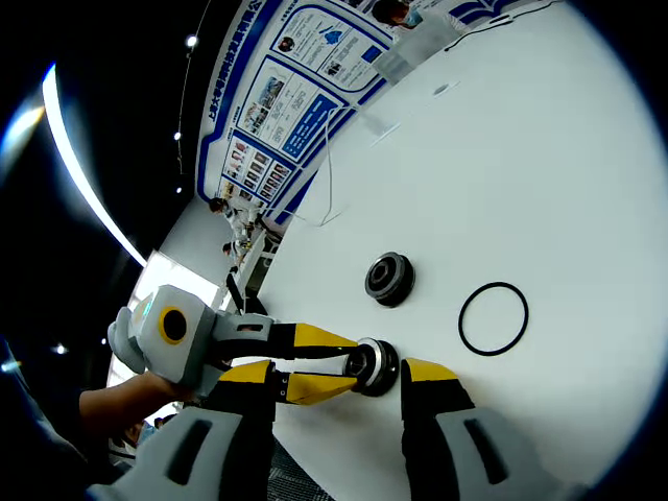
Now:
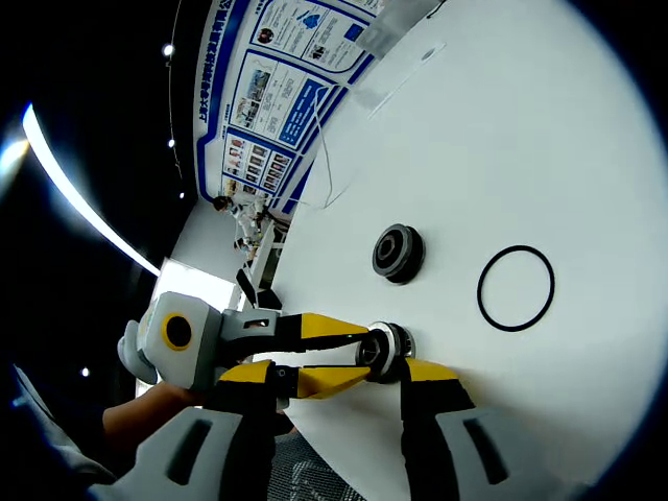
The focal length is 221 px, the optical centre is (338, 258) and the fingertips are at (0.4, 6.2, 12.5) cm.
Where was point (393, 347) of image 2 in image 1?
[380, 362]
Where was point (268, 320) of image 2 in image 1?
[262, 326]
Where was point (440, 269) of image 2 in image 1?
[427, 296]
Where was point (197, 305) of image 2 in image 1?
[194, 302]
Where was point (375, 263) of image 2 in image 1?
[367, 285]
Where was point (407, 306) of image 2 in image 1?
[395, 326]
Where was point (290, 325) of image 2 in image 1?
[284, 332]
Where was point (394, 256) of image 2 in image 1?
[386, 281]
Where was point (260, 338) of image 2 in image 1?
[252, 342]
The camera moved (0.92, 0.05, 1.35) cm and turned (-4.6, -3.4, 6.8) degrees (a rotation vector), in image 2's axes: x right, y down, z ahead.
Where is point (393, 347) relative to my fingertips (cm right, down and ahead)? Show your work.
Match in image 1: (380, 362)
Lens distortion: too large to triangulate
Depth by eye: about 11.9 cm
Right of the camera: about 3.2 cm
Down from the camera: about 5.2 cm
From the fingertips = (right, down, depth) - fingertips = (3.2, 5.2, 11.9) - (0.4, 6.2, 12.5) = (2.8, -1.0, -0.6) cm
Between the fingers? maybe
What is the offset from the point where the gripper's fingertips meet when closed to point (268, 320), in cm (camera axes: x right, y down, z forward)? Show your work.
Match in image 1: (262, 326)
Lens distortion: small
With the camera's turn undone = (262, 326) rotated by (4.6, 3.4, -6.8) degrees = (285, 313)
Disparity in x = 285 - 268 = 17 px
Pixels from centre = 285 - 338 = -53 px
Depth = (focal length * move right - pixels from centre * move ahead) / disparity = (221 * 0.92 - (-53) * 1.35) / 17 = (203.32 - (-71.55)) / 17 = 274.87 / 17 = 16.2 cm
Right of the camera: about -5.4 cm
Down from the camera: about 4.9 cm
From the fingertips = (right, down, depth) - fingertips = (-5.4, 4.9, 16.2) - (0.4, 6.2, 12.5) = (-5.8, -1.3, 3.7) cm
Between the fingers? no
